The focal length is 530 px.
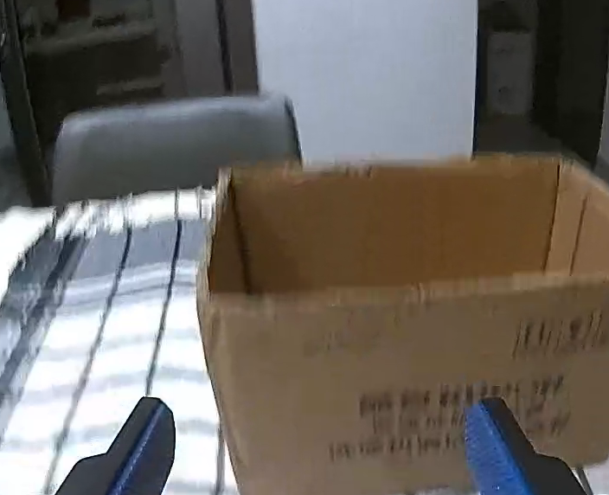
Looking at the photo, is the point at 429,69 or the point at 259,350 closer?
the point at 259,350

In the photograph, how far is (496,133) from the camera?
121.38 inches

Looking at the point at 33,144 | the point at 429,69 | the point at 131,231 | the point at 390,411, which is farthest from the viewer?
the point at 33,144

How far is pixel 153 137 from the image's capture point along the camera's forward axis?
72.6cm

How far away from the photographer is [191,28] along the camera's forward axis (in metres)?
1.449

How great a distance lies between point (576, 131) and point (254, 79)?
2.236 meters

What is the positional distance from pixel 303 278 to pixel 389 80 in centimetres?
113.2

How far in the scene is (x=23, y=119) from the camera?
4.819 ft

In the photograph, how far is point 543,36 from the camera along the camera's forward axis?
9.848 ft

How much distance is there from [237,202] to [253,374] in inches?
5.59

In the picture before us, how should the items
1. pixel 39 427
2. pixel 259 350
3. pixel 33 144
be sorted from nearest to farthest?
1. pixel 259 350
2. pixel 39 427
3. pixel 33 144

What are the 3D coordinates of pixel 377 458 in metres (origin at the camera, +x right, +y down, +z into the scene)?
(0.038, 0.109, 0.259)

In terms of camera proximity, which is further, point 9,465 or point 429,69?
point 429,69

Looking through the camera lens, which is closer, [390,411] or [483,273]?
[390,411]

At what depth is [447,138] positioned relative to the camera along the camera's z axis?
1.458 meters

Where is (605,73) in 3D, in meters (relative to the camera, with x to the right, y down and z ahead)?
(1.567, -0.931, 2.361)

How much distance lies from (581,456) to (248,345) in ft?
0.709

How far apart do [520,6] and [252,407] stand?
3.651 metres

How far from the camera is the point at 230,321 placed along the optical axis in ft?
0.691

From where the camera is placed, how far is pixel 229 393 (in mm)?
231

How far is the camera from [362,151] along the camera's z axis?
1.470 m

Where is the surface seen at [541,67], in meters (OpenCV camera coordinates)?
(1.539, -1.198, 3.108)

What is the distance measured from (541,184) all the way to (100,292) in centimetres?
41.0
